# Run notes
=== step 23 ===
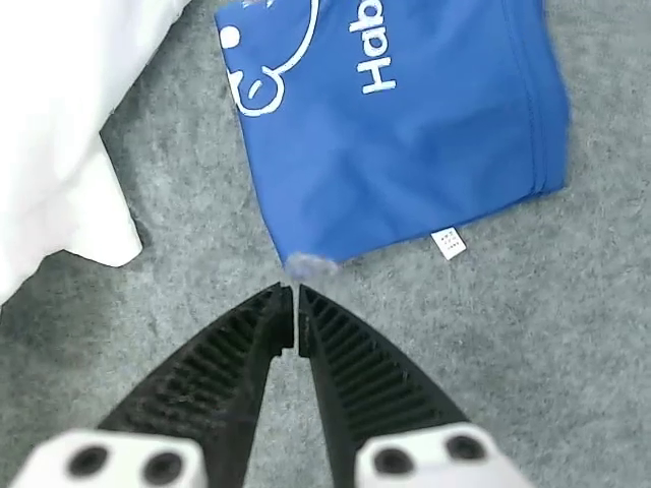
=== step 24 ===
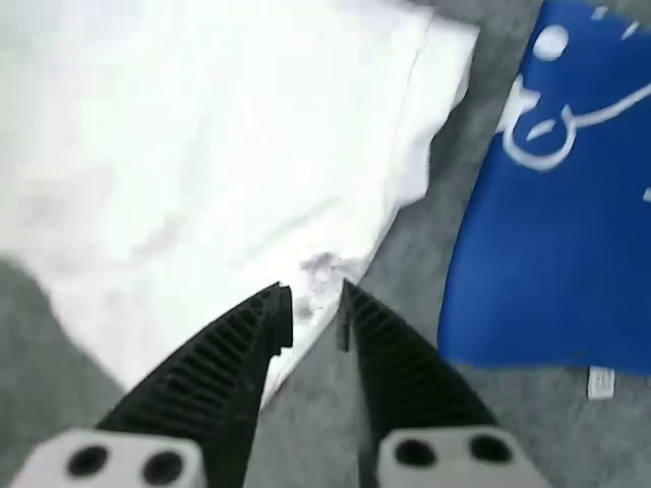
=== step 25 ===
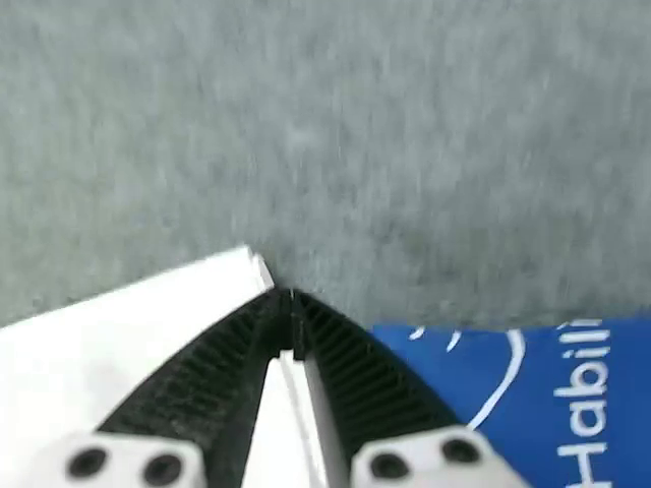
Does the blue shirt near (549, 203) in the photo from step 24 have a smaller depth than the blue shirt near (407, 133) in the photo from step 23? Yes.
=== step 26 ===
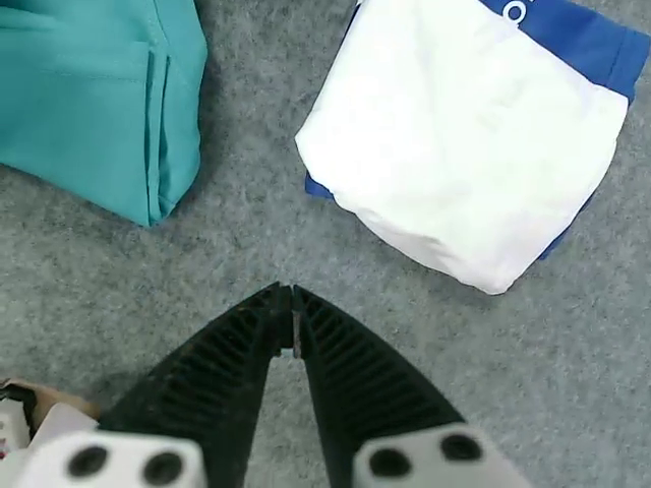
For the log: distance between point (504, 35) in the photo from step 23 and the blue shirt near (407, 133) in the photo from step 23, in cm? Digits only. 7.4
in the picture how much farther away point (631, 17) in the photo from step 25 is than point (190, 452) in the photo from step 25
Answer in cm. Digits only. 13.8
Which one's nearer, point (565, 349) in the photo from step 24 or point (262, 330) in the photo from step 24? point (262, 330) in the photo from step 24
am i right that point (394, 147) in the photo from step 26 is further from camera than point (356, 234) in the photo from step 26 No.
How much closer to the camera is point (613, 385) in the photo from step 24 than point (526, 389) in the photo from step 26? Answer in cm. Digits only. 9.1
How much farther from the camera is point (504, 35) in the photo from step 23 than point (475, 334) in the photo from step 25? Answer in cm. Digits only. 7.8
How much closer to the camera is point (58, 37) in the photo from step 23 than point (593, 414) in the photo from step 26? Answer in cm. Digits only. 8.5
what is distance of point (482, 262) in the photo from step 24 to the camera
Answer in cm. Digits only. 20.8
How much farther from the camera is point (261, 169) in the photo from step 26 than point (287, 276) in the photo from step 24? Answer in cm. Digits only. 3.4
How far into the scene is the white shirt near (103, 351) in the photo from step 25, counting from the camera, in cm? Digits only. 19.3
